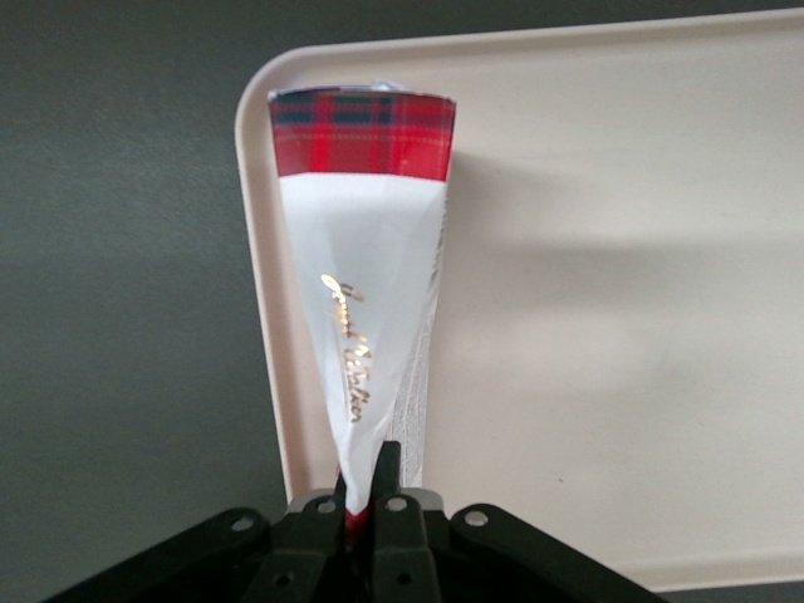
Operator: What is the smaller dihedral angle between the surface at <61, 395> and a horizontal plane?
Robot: ~0°
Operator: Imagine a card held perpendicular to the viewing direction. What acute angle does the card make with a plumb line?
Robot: ~79°
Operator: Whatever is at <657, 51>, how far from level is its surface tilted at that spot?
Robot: ~2°
